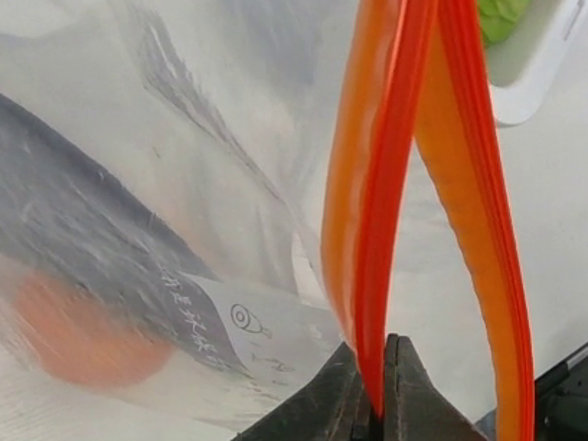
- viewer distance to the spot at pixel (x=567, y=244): 60.9 centimetres
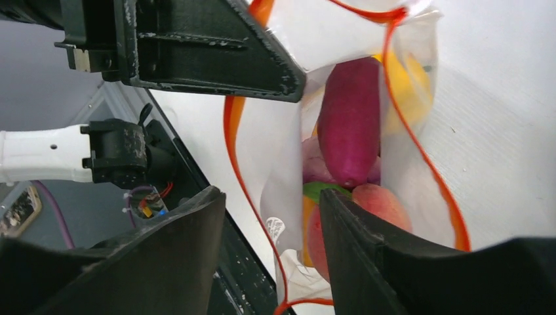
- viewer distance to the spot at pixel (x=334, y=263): 11.3 centimetres
